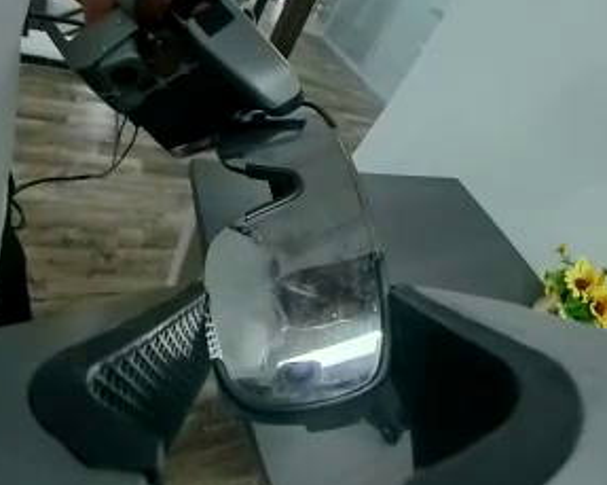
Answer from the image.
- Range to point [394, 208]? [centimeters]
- 66.4 centimeters
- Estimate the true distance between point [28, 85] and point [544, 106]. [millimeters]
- 2209 millimeters
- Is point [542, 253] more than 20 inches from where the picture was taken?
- Yes
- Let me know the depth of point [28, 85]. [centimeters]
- 121.9 centimeters
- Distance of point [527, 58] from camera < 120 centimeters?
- Yes
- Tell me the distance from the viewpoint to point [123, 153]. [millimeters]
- 1296 millimeters
